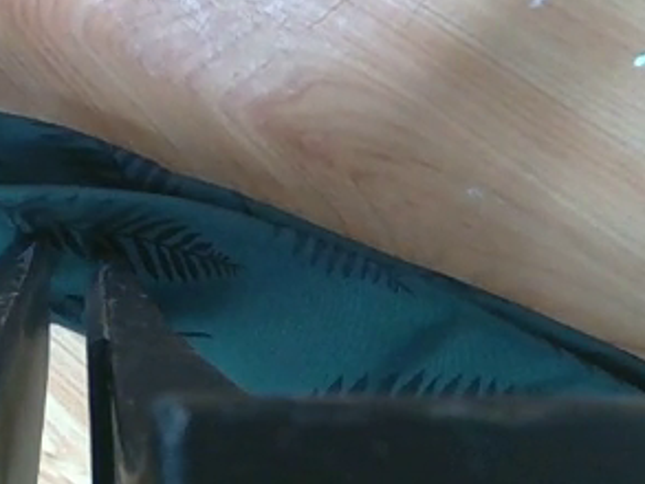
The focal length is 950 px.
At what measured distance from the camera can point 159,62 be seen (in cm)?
15.0

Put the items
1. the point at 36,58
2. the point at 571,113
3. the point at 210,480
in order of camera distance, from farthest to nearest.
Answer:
1. the point at 36,58
2. the point at 571,113
3. the point at 210,480

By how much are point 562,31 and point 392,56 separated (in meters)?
0.022

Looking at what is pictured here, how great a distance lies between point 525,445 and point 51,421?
0.556 ft

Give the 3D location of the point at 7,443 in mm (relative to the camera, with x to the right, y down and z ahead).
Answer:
(-35, 23, 102)

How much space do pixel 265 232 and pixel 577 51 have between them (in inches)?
1.93

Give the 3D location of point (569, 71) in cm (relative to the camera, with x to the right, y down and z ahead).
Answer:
(3.1, -2.3, 13.3)

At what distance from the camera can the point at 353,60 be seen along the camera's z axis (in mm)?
140

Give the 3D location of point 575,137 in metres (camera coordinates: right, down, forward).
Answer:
(0.033, -0.014, 0.136)

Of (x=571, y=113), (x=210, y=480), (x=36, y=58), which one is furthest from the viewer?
(x=36, y=58)

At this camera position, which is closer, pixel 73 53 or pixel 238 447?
pixel 238 447

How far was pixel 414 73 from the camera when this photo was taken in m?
0.138

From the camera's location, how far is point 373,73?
0.140 metres

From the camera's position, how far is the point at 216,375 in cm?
9.5

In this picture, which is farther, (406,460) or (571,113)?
(571,113)

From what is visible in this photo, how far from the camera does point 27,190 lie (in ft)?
0.454

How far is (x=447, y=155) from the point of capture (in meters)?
0.142

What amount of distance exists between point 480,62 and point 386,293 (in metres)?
0.035

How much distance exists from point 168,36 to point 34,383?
2.27 inches

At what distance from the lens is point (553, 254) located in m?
0.144

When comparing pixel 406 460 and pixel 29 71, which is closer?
pixel 406 460

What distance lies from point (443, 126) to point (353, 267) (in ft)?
0.079

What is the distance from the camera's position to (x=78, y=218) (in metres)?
0.140
